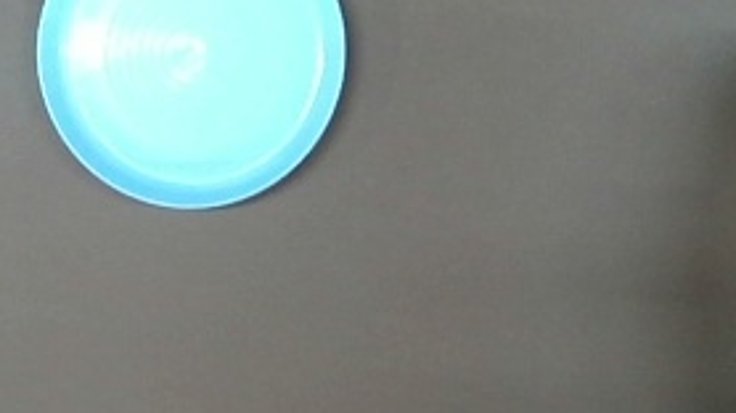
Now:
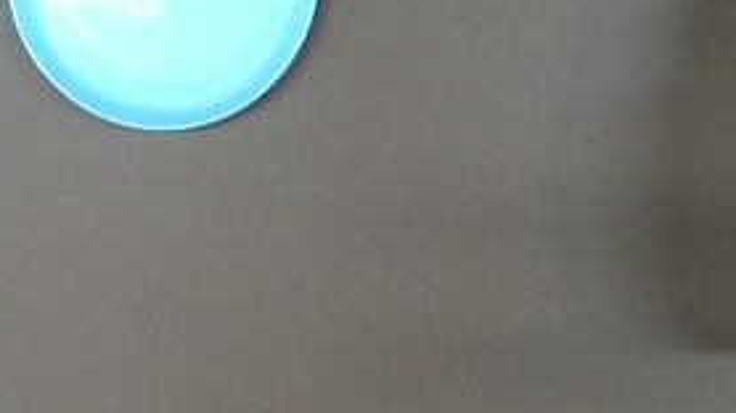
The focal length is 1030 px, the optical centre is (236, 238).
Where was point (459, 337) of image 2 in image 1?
out of view
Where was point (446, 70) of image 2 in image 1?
[471, 158]
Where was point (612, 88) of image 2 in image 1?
[641, 182]
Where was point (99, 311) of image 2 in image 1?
[114, 384]
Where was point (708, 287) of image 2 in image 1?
out of view
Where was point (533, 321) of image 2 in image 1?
out of view
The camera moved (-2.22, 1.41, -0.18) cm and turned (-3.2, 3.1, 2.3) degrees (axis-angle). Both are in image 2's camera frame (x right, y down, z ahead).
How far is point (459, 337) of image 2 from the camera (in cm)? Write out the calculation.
In image 1: out of view, so can't triangulate
Estimated depth ~ 65.2 cm
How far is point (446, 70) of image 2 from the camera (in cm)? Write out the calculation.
In image 1: (471, 158)
Lens distortion: small
Without the rotation = (471, 158) rotated by (3.2, -3.1, -2.3) degrees = (410, 93)
Disparity in x = 410 - 446 = -36 px
Pixels from centre = 410 - 236 = 174 px
Depth = (focal length * move right - pixels from centre * move ahead) / disparity = (1030 * (-2.22) - 174 * (-0.18)) / (-36) = (-2286.6 - (-31.32)) / (-36) = -2255.28 / (-36) = 62.6 cm
